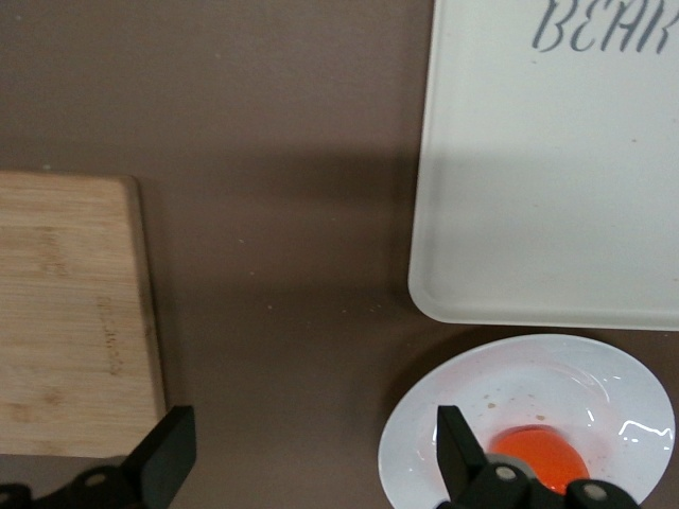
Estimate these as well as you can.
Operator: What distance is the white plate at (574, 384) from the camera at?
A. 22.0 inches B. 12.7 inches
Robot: B.
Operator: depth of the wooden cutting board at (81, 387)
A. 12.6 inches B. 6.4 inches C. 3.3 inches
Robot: A.
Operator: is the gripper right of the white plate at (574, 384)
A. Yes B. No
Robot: B.
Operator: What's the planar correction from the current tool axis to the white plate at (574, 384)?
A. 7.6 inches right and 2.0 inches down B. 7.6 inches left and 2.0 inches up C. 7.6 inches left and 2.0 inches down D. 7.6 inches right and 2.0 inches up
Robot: A.
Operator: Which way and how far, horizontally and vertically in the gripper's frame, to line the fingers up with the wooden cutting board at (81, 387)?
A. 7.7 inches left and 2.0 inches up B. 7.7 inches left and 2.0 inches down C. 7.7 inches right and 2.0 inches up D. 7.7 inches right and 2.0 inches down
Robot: B.
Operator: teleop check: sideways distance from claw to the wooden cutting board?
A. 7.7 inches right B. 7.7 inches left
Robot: B.
